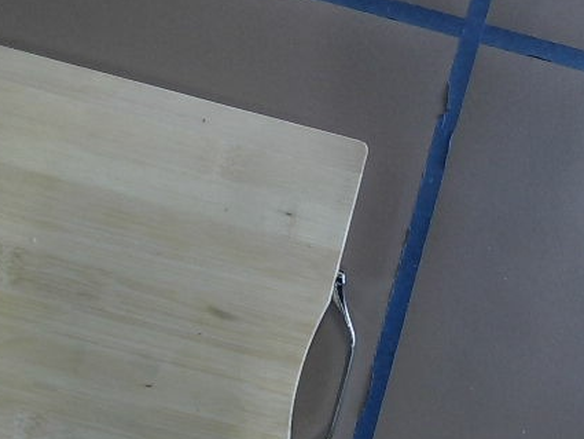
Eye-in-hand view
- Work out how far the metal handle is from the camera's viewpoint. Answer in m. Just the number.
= 0.320
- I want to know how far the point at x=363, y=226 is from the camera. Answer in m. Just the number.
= 0.323
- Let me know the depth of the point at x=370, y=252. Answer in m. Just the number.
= 0.323
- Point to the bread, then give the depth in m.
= can't see any bread
